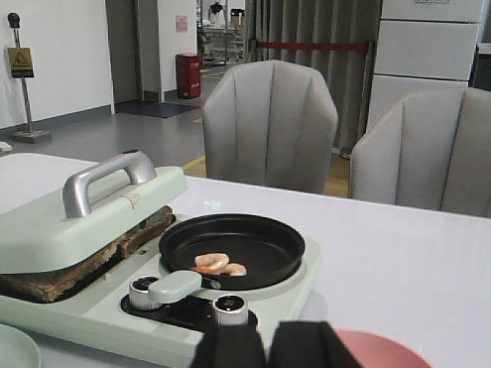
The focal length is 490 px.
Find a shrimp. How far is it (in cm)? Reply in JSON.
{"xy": [211, 263], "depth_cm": 51.7}
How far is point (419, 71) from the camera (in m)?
2.992
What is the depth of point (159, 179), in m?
0.569
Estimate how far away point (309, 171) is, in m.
1.765
